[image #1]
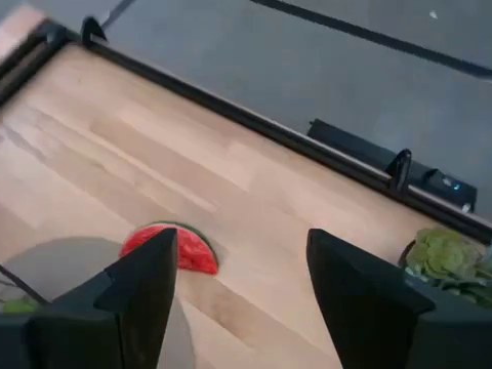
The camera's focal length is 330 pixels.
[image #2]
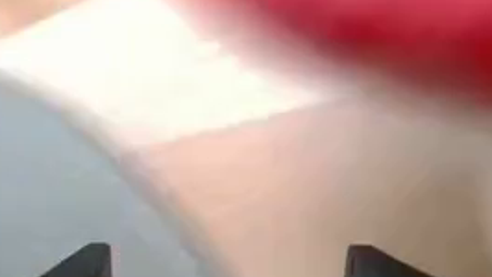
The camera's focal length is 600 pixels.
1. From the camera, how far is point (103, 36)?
18.3 cm
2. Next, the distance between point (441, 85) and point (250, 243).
6.2 cm
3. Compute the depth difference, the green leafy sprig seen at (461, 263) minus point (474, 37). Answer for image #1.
-141.7 cm
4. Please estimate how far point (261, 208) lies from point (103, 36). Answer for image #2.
7.5 cm
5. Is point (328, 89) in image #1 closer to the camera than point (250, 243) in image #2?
nope
